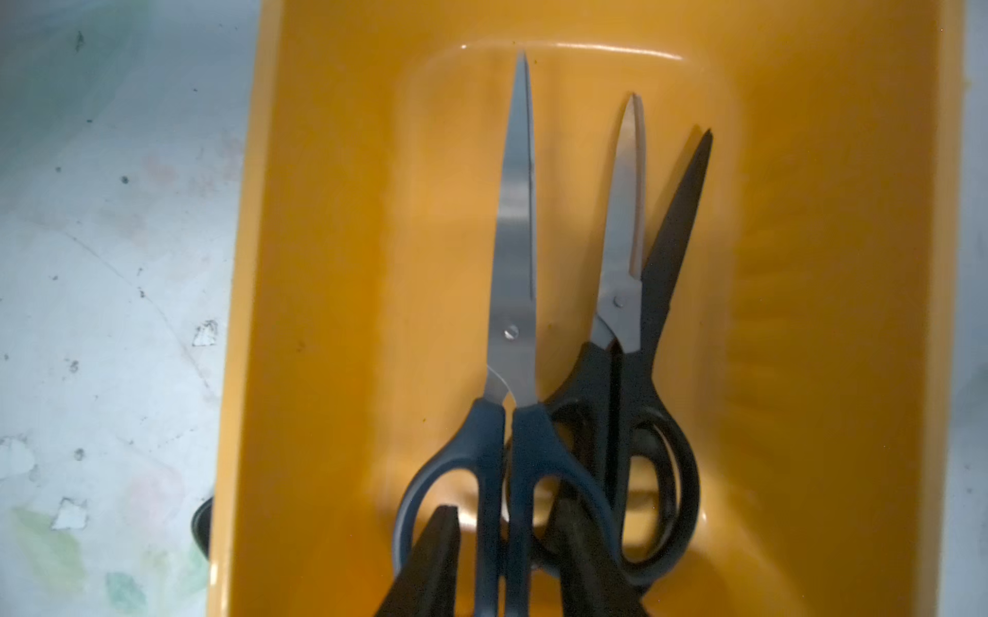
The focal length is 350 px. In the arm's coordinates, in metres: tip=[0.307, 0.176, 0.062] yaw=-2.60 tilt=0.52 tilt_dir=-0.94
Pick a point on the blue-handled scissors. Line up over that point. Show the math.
Blue-handled scissors: pixel (540, 455)
Going straight down, the gripper lands at: (499, 516)
Gap right in the image ≈ 0.010 m
Gap up in the image ≈ 0.019 m
Image right, in the arm's axes = (cos(yaw), sin(yaw)) = (cos(-2.60), sin(-2.60)) = (-0.857, -0.516)
Image up, in the arm's axes = (-sin(yaw), cos(yaw)) = (0.516, -0.857)
Move = gap right × image right + gap up × image up = 0.010 × (-0.857, -0.516) + 0.019 × (0.516, -0.857) = (0.001, -0.021) m
New position = tip + move = (0.307, 0.176) + (0.001, -0.021) = (0.308, 0.155) m
Distance to move = √(0.001² + (-0.021)²) = 0.021 m
Already lined up (within 0.02 m)? 0.021 ≥ 0.02, so no
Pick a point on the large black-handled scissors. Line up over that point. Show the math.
Large black-handled scissors: pixel (605, 401)
Going straight down, the gripper lands at: (499, 516)
Gap right in the image ≈ 0.037 m
Gap up in the image ≈ 0.024 m
Image right, in the arm's axes = (cos(yaw), sin(yaw)) = (cos(-2.60), sin(-2.60)) = (-0.857, -0.516)
Image up, in the arm's axes = (-sin(yaw), cos(yaw)) = (0.516, -0.857)
Move = gap right × image right + gap up × image up = 0.037 × (-0.857, -0.516) + 0.024 × (0.516, -0.857) = (-0.019, -0.040) m
New position = tip + move = (0.307, 0.176) + (-0.019, -0.040) = (0.288, 0.136) m
Distance to move = √((-0.019)² + (-0.040)²) = 0.044 m
Already lined up (within 0.02 m)? 0.044 ≥ 0.02, so no
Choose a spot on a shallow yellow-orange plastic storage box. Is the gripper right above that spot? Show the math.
Shallow yellow-orange plastic storage box: pixel (804, 367)
Going straight down, the gripper lands at: (499, 516)
Gap right in the image ≈ 0.098 m
Gap up in the image ≈ 0.038 m
Image right, in the arm's axes = (cos(yaw), sin(yaw)) = (cos(-2.60), sin(-2.60)) = (-0.857, -0.516)
Image up, in the arm's axes = (-sin(yaw), cos(yaw)) = (0.516, -0.857)
Move = gap right × image right + gap up × image up = 0.098 × (-0.857, -0.516) + 0.038 × (0.516, -0.857) = (-0.064, -0.083) m
New position = tip + move = (0.307, 0.176) + (-0.064, -0.083) = (0.243, 0.093) m
Distance to move = √((-0.064)² + (-0.083)²) = 0.105 m
Lined up (within 0.02 m)? 0.105 ≥ 0.02, so no
